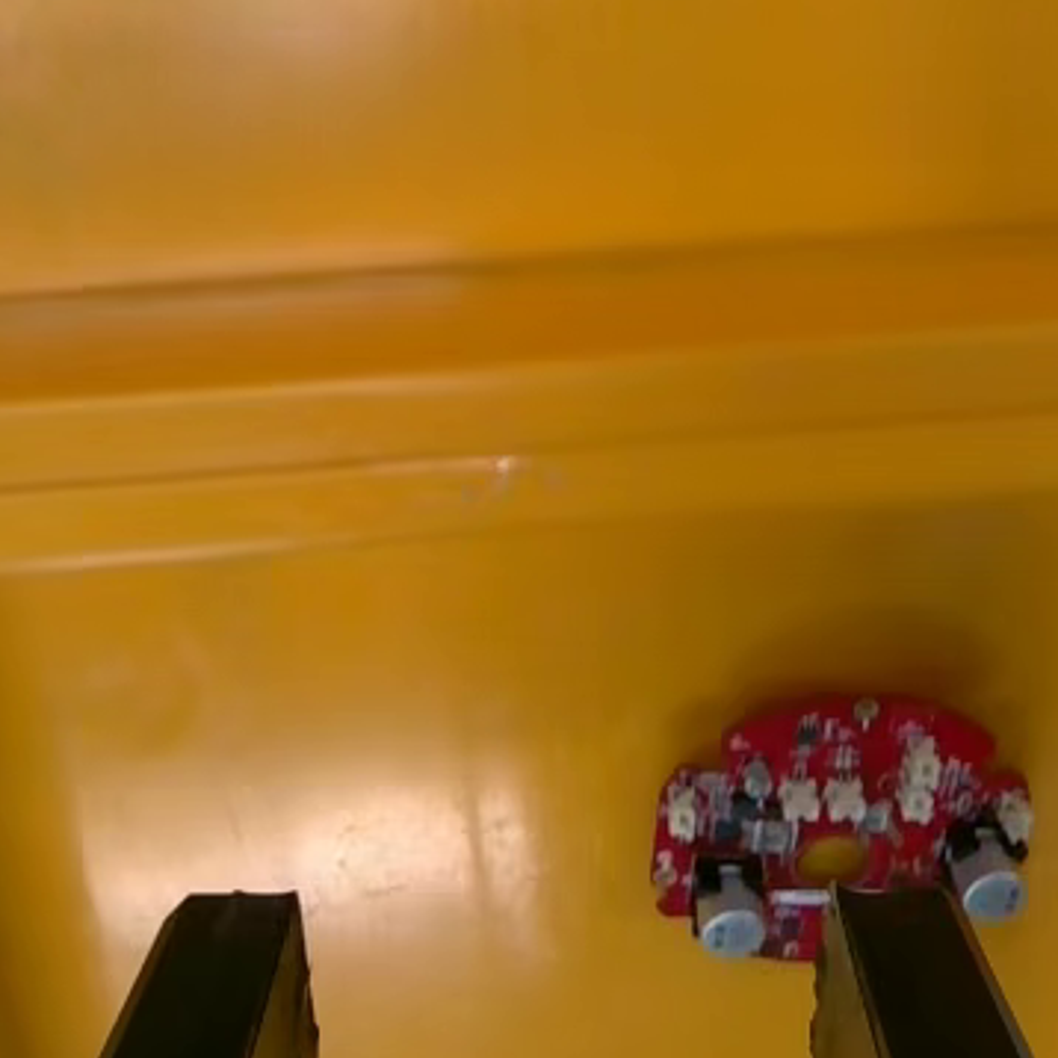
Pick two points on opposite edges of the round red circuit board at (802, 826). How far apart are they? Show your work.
True span: about 9.0 cm
Edge pixels: (661, 897), (989, 733)
Span in pixels = sqrt((989 - 661)^2 + (897 - 733)^2) = 367 px
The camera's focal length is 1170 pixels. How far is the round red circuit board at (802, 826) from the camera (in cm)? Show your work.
Distance from the camera = focal length * true span / span in pixels = 1170 * 9.0 / 367 = 28.7 cm
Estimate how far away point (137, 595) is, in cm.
26.8
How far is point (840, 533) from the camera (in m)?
0.270
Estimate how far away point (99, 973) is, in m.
0.298
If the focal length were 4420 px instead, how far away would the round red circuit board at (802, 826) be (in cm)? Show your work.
Distance from the camera = focal length * true span / span in pixels = 4420 * 9.0 / 367 = 108.4 cm
